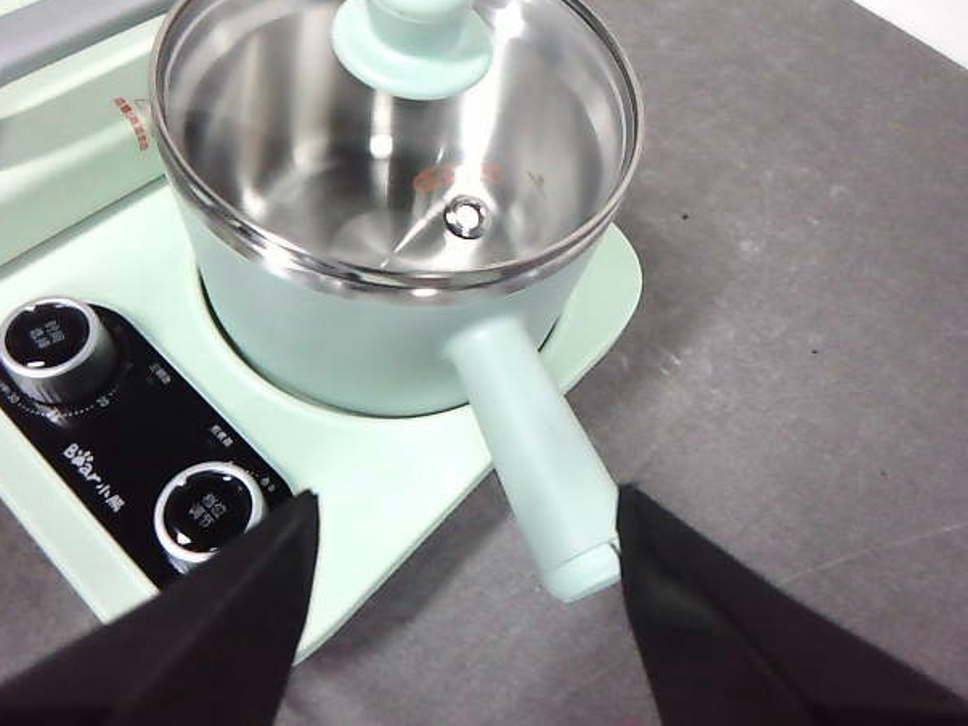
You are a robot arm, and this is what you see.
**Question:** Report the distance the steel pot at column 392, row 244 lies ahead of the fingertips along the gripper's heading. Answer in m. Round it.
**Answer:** Looks like 0.17 m.

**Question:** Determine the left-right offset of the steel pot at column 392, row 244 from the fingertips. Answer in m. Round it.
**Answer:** Roughly 0.03 m left for the steel pot at column 392, row 244.

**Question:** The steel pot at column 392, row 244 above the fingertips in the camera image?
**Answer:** Yes.

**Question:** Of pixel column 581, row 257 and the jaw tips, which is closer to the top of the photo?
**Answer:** Pixel column 581, row 257 is nearer the top of the photo than the jaw tips.

